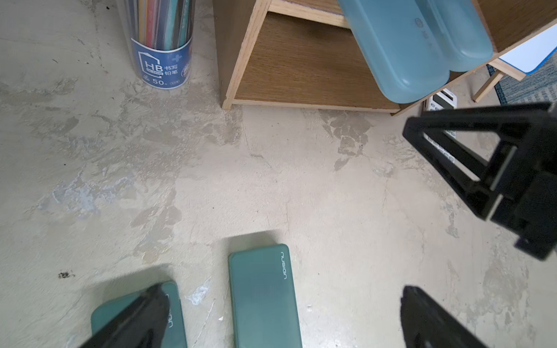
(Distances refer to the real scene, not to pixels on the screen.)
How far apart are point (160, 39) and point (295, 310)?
295 millimetres

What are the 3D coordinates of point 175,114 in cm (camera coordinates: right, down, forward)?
(-12.7, -6.9, 30.3)

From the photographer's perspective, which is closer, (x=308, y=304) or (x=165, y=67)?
(x=165, y=67)

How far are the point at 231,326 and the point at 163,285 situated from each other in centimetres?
8.7

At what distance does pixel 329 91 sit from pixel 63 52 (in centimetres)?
33.3

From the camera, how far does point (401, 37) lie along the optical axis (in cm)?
18.4

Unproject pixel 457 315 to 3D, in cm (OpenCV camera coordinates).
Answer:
(28.1, 20.8, 38.5)

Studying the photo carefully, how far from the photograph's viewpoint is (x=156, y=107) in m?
0.298

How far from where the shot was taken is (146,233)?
0.872 feet

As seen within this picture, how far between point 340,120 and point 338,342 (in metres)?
0.290

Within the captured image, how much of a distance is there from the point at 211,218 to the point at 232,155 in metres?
0.078

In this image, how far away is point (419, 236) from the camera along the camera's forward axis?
1.292ft

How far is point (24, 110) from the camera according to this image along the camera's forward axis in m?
0.253

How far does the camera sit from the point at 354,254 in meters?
0.344

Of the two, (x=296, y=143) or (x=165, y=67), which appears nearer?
(x=165, y=67)

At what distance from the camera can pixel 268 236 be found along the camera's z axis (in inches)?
12.15

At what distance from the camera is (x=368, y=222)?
1.198 feet

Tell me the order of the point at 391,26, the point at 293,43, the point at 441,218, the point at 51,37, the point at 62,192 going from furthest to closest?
1. the point at 441,218
2. the point at 293,43
3. the point at 51,37
4. the point at 62,192
5. the point at 391,26

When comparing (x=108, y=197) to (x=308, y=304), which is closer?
(x=108, y=197)

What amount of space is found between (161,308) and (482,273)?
0.536 meters

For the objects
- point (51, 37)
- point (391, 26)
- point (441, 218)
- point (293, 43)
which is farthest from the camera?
point (441, 218)

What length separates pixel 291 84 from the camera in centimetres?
34.7

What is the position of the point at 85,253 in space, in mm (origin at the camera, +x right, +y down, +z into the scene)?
(-184, 70, 245)
